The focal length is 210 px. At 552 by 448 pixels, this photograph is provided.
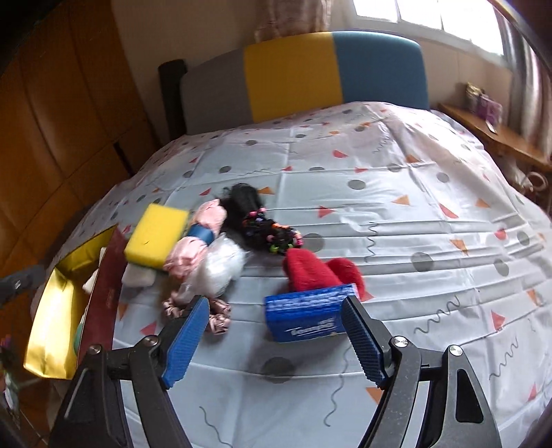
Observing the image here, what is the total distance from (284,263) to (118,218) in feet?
1.552

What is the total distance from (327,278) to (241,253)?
91mm

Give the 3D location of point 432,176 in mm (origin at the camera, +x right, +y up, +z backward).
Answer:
(284, 116, -292)

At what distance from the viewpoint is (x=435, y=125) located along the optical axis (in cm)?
36.1

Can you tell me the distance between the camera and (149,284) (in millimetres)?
249

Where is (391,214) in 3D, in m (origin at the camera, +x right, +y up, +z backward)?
(0.162, 0.037, -0.263)

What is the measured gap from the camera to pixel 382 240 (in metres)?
0.238

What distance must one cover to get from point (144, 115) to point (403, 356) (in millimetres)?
1691

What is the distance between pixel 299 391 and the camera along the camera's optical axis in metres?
0.147

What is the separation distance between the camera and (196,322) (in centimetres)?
9.4

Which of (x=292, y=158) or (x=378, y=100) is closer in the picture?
(x=292, y=158)

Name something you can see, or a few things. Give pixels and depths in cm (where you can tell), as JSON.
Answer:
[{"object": "red cloth", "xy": [321, 272], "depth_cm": 18.3}, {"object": "blue tissue pack", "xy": [307, 317], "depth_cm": 14.7}, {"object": "yellow sponge", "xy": [155, 234], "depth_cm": 25.8}, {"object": "pink scrunchie", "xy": [213, 317]}, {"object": "clear plastic bag", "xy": [220, 268]}, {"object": "pink towel roll", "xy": [196, 248], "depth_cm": 22.8}]

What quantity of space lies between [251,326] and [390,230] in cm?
20.4

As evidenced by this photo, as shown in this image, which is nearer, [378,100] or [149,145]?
[378,100]

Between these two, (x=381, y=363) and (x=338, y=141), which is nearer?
(x=381, y=363)

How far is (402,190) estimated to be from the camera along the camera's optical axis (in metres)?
0.290

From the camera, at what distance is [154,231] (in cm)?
26.1

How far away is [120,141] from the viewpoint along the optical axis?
95.2 centimetres
